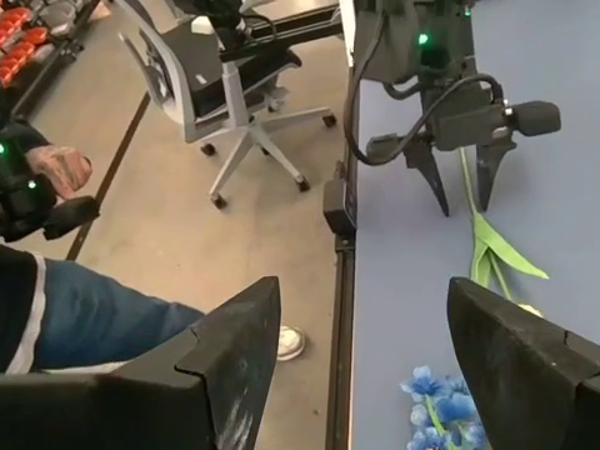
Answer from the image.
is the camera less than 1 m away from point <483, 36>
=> Yes.
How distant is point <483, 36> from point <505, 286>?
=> Estimated: 0.42 m.
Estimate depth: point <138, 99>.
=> The depth is 2.75 m.
